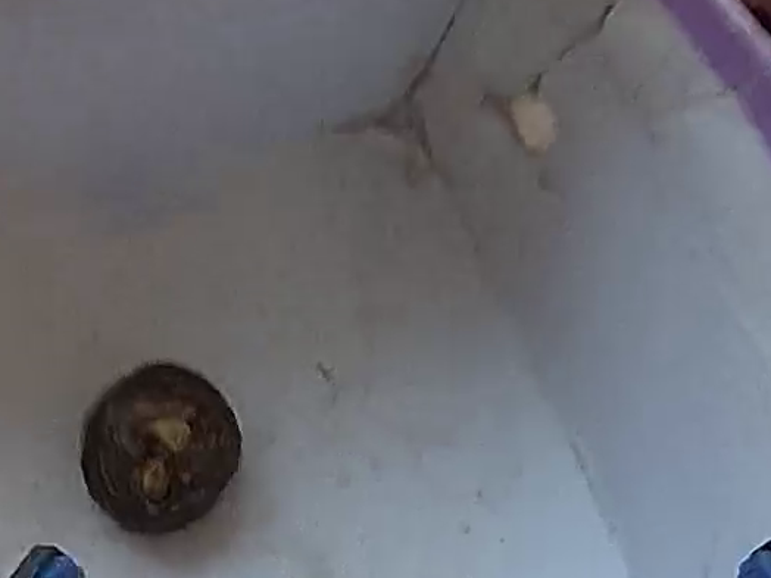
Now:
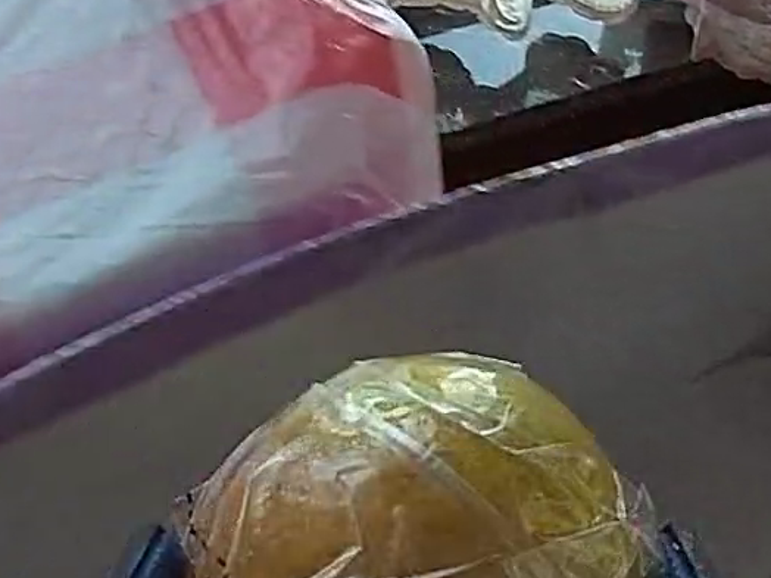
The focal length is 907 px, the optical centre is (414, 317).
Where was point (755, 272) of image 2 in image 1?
[356, 18]
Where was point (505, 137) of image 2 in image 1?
out of view
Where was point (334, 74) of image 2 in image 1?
out of view
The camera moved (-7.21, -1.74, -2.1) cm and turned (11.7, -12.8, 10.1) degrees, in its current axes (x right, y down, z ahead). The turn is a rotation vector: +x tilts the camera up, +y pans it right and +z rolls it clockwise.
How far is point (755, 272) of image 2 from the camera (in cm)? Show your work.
Same point in image 1: (356, 18)
Lens distortion: too large to triangulate
Estimated depth: about 24.9 cm
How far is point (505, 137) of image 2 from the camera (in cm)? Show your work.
Same point in image 1: out of view, so can't triangulate
Estimated depth: about 113.0 cm
